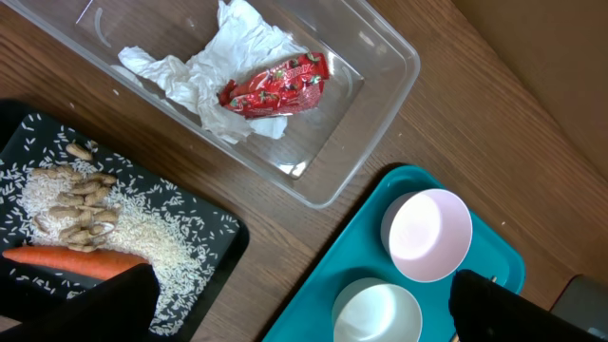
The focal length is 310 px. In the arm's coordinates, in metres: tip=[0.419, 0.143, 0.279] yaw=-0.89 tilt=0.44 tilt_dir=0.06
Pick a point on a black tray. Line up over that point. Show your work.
Black tray: at (28, 300)
Spot straight below the gripper: (241, 177)
Gap right in the image: about -0.223 m
Gap up in the image: about -0.127 m
Image right, in the arm's axes = (cos(yaw), sin(yaw)) = (cos(-0.89), sin(-0.89)) = (0.629, -0.777)
Image up, in the arm's axes = (-sin(yaw), cos(yaw)) = (0.777, 0.629)
Move = gap right * image right + gap up * image up = -0.223 * (0.629, -0.777) + (-0.127) * (0.777, 0.629) = (-0.239, 0.093) m
Goal = tip + move = (0.419, 0.143) + (-0.239, 0.093) = (0.180, 0.236) m
Length of the move = sqrt((-0.239)^2 + 0.093^2) = 0.256 m
Lined up before the move (within 0.02 m)? 0.256 >= 0.02, so no
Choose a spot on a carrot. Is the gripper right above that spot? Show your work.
Carrot: at (100, 264)
Spot straight below the gripper: (241, 177)
Gap right in the image: about -0.149 m
Gap up in the image: about -0.087 m
Image right, in the arm's axes = (cos(yaw), sin(yaw)) = (cos(-0.89), sin(-0.89)) = (0.629, -0.777)
Image up, in the arm's axes = (-sin(yaw), cos(yaw)) = (0.777, 0.629)
Move = gap right * image right + gap up * image up = -0.149 * (0.629, -0.777) + (-0.087) * (0.777, 0.629) = (-0.161, 0.061) m
Goal = tip + move = (0.419, 0.143) + (-0.161, 0.061) = (0.258, 0.204) m
Length of the move = sqrt((-0.161)^2 + 0.061^2) = 0.172 m
Lined up (within 0.02 m)? 0.172 >= 0.02, so no
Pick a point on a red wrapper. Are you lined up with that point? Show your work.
Red wrapper: at (281, 91)
Spot straight below the gripper: (241, 177)
Gap right in the image: about 0.035 m
Gap up in the image: about 0.093 m
Image right, in the arm's axes = (cos(yaw), sin(yaw)) = (cos(-0.89), sin(-0.89)) = (0.629, -0.777)
Image up, in the arm's axes = (-sin(yaw), cos(yaw)) = (0.777, 0.629)
Move = gap right * image right + gap up * image up = 0.035 * (0.629, -0.777) + 0.093 * (0.777, 0.629) = (0.094, 0.031) m
Goal = tip + move = (0.419, 0.143) + (0.094, 0.031) = (0.513, 0.174) m
Length of the move = sqrt(0.094^2 + 0.031^2) = 0.099 m
Lined up (within 0.02 m)? 0.099 >= 0.02, so no
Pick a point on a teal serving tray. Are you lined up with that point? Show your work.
Teal serving tray: at (355, 259)
Spot straight below the gripper: (241, 177)
Gap right in the image: about 0.149 m
Gap up in the image: about -0.115 m
Image right, in the arm's axes = (cos(yaw), sin(yaw)) = (cos(-0.89), sin(-0.89)) = (0.629, -0.777)
Image up, in the arm's axes = (-sin(yaw), cos(yaw)) = (0.777, 0.629)
Move = gap right * image right + gap up * image up = 0.149 * (0.629, -0.777) + (-0.115) * (0.777, 0.629) = (0.004, -0.188) m
Goal = tip + move = (0.419, 0.143) + (0.004, -0.188) = (0.423, -0.045) m
Length of the move = sqrt(0.004^2 + (-0.188)^2) = 0.188 m
Lined up (within 0.02 m)? 0.188 >= 0.02, so no
